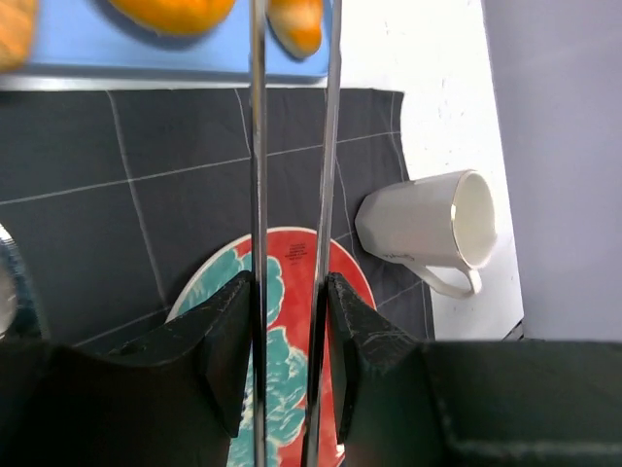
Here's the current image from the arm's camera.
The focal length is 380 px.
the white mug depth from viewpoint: 0.31 m.
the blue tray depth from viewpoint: 0.23 m.
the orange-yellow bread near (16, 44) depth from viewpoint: 0.17 m.
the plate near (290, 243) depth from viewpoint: 0.30 m.
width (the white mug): 0.11 m.
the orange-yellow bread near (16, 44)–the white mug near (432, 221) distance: 0.28 m.
